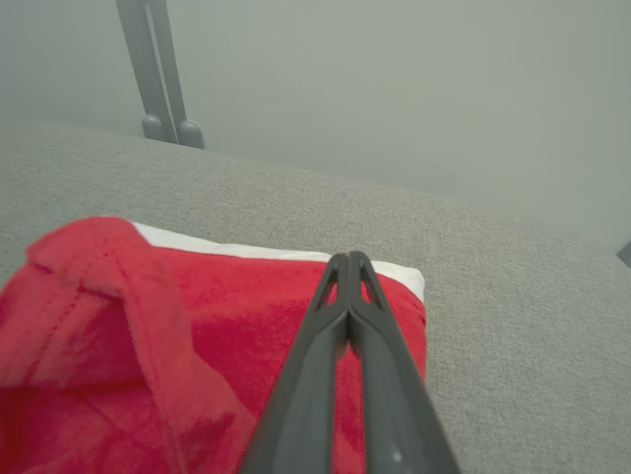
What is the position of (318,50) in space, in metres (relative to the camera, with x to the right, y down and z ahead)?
(0.005, -0.288, 0.497)

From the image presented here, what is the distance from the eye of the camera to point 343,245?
0.25m

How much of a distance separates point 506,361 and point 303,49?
49.9 centimetres

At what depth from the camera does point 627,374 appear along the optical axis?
196mm

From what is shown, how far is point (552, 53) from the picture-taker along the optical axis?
43.7cm

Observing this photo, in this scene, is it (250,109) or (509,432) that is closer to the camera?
(509,432)

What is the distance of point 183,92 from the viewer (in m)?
0.59

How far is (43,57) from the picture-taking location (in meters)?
0.58

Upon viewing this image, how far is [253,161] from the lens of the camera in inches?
13.36

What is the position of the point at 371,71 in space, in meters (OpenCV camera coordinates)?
(0.088, -0.261, 0.504)

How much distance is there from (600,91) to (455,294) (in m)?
0.48

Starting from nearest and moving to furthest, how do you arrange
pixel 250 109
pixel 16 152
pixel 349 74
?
pixel 16 152
pixel 349 74
pixel 250 109

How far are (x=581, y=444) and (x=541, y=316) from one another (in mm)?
83

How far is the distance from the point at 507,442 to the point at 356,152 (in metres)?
0.52

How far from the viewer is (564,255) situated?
0.28 metres

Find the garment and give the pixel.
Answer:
(114, 329)

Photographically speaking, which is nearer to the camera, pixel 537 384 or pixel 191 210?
pixel 537 384

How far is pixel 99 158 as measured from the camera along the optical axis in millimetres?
302
